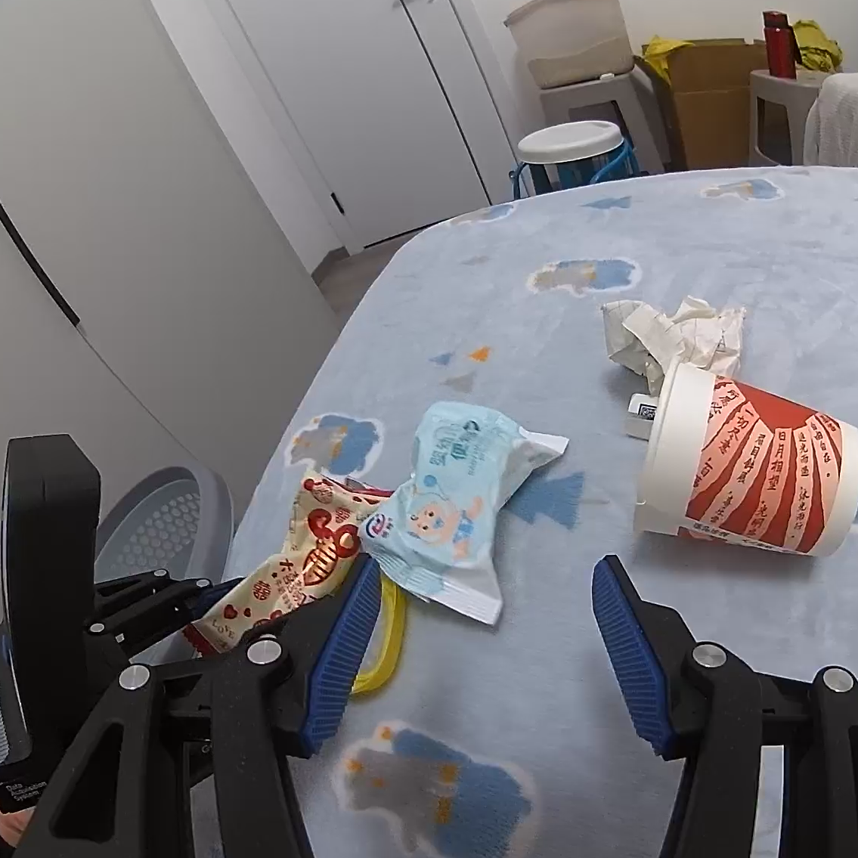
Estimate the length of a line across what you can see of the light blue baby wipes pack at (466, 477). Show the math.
Physical size ≈ 8.9 cm
Edge pixels: (419, 595), (494, 410)
Apparent size = √((494 − 419)² + (595 − 410)²) = 200 px
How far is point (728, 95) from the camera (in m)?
0.904
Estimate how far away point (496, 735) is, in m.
0.158
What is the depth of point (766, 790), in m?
0.107
